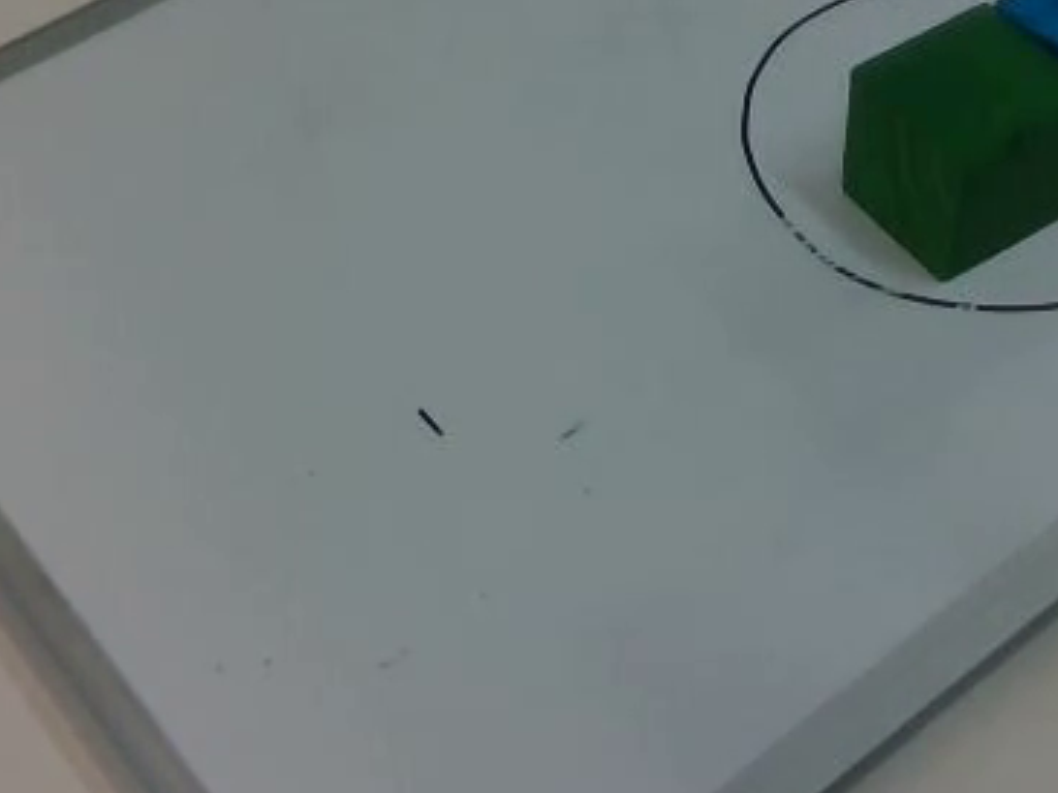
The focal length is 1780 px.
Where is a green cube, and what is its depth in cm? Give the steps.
Position in the image: (972, 126)
Edge pixels: (916, 41), (1022, 235)
Size in pixels = √((1022 - 916)² + (235 - 41)²) = 221 px
Real size ≈ 6.5 cm
Depth = focal length × real size / size in pixels = 1780 × 6.5 / 221 = 52.4 cm
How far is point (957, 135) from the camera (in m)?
0.491
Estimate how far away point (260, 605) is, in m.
0.466
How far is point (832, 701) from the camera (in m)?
0.437
